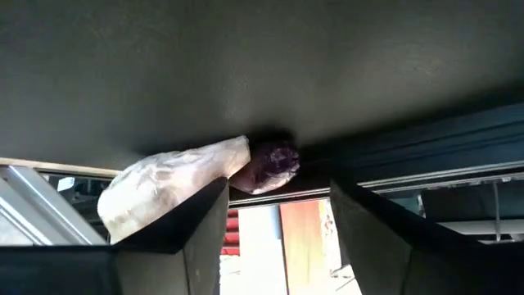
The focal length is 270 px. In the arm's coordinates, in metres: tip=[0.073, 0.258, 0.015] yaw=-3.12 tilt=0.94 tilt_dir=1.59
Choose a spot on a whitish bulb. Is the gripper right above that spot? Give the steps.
Whitish bulb: at (168, 187)
Going straight down, the gripper lands at: (285, 126)
Gap right in the picture: about -0.050 m
Gap up in the picture: about -0.004 m
Picture right, in the arm's axes = (cos(yaw), sin(yaw)) = (cos(-3.12), sin(-3.12)) = (-1.000, -0.022)
Picture up, in the arm's axes = (-sin(yaw), cos(yaw)) = (0.022, -1.000)
Move = gap right * picture right + gap up * picture up = -0.050 * (-1.000, -0.022) + (-0.004) * (0.022, -1.000) = (0.050, 0.005) m
New position = tip + move = (0.073, 0.258) + (0.050, 0.005) = (0.123, 0.263) m
Length of the move = sqrt(0.050^2 + 0.005^2) = 0.050 m
Lined up (within 0.02 m)? 0.050 >= 0.02, so no
